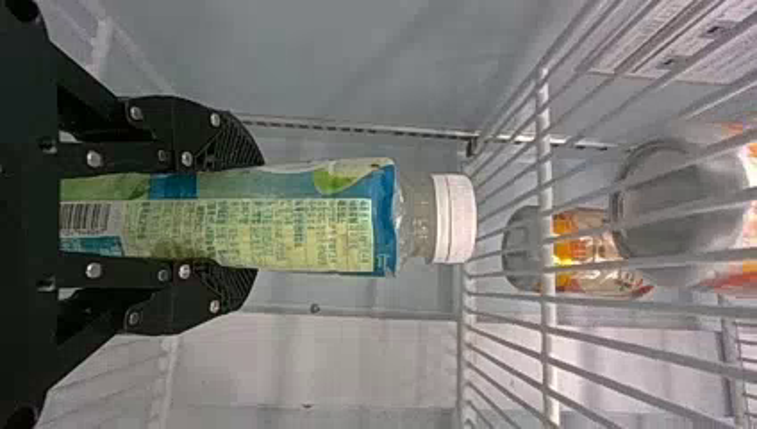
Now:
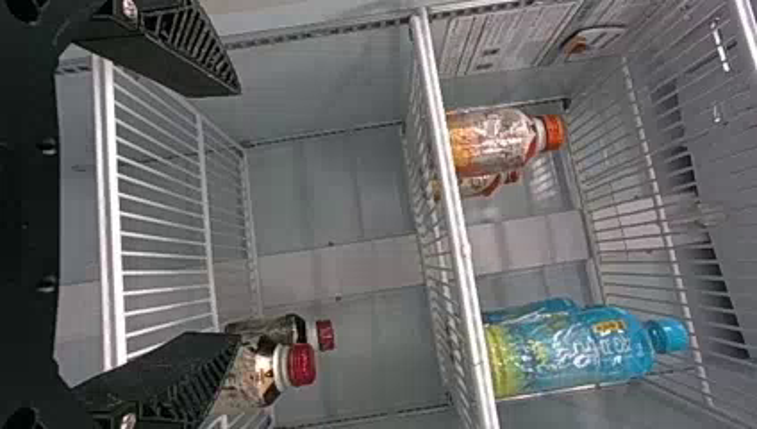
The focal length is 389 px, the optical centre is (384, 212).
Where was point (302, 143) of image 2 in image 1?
[303, 137]
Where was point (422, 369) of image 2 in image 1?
out of view
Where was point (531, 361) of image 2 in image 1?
out of view
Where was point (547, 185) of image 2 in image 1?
hidden
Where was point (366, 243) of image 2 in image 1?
[374, 322]
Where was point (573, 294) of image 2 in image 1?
out of view
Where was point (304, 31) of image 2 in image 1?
out of view
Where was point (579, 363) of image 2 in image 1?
out of view
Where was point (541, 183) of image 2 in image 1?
hidden
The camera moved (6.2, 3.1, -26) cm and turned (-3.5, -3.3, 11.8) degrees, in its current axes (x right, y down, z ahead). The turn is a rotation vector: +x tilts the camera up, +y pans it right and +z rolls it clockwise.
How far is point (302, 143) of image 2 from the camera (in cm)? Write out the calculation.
Same point in image 1: (303, 137)
Lens distortion: small
Without the rotation = (303, 137) rotated by (3.5, 3.3, -11.8) degrees = (309, 129)
Parallax in y = 129 - 143 = -14 px
Pixels from centre = 129 - 212 = -83 px
Depth = (focal length × move down - pixels from centre × move ahead) / parallax = (389 × 3.1 - (-83) × (-26)) / (-14) = (1205.9 - 2158) / (-14) = -952.1 / (-14) = 68.0 cm
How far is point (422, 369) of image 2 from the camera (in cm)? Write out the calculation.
Same point in image 1: out of view, so can't triangulate
Estimated depth ≈ 63.2 cm
